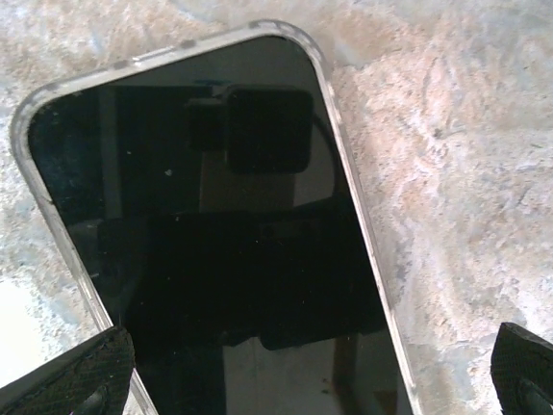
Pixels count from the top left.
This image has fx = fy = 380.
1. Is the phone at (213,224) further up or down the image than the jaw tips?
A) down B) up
B) up
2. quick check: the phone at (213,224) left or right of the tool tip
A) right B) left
B) left
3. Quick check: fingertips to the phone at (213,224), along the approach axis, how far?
0.7 in
